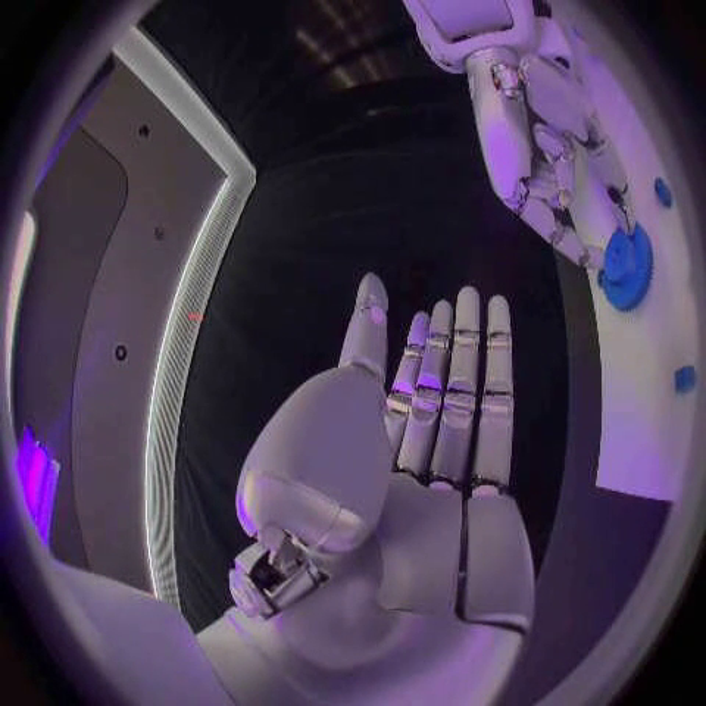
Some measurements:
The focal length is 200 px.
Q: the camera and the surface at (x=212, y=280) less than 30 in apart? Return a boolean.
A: false
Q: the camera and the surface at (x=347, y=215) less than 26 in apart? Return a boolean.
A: false
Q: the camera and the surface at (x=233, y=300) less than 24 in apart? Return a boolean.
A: false
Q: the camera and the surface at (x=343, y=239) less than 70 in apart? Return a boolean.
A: true
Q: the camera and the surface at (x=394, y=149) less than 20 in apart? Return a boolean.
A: false
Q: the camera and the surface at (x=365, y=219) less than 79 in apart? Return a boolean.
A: true
